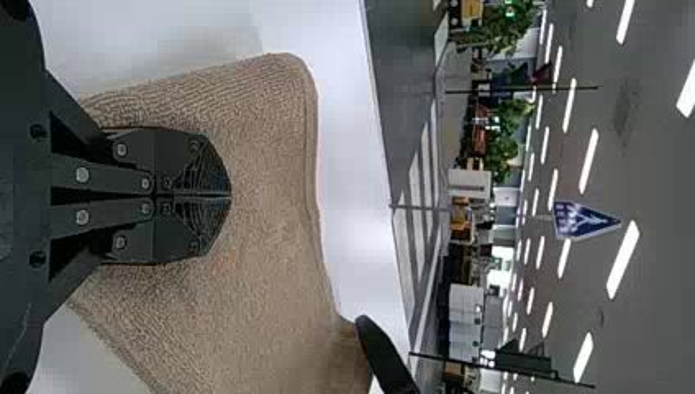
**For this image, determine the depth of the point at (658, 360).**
approx. 11.9 ft

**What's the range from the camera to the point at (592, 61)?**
approx. 21.4 ft

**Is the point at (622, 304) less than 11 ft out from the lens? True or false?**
false

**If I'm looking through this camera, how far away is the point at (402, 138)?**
approx. 14.0 ft

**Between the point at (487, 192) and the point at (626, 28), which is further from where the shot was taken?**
the point at (487, 192)

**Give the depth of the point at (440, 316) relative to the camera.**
approx. 28.5 ft

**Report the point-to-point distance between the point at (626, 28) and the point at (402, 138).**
approx. 12.4 ft

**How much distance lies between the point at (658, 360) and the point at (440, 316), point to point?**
approx. 17.4 ft

